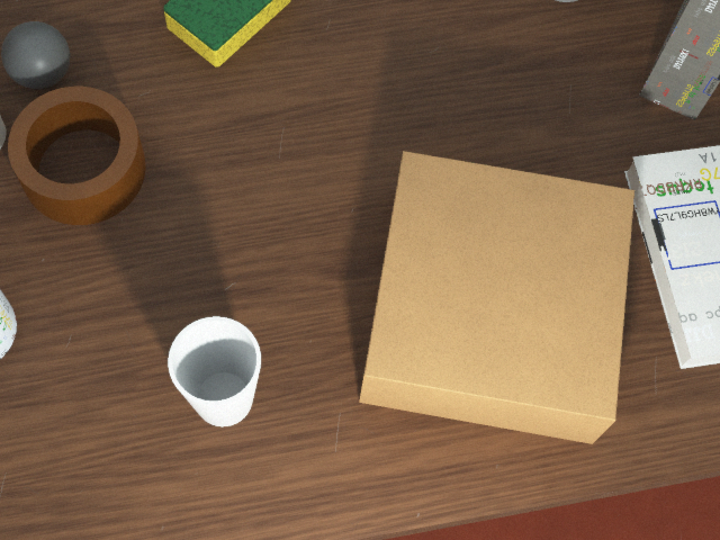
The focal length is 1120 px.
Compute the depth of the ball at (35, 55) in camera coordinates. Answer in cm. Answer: 93.1
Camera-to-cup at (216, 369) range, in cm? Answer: 87.8
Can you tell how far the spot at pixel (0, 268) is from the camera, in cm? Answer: 91.4
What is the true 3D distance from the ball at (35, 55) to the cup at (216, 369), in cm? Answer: 30.6
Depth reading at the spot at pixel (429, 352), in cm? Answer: 82.7
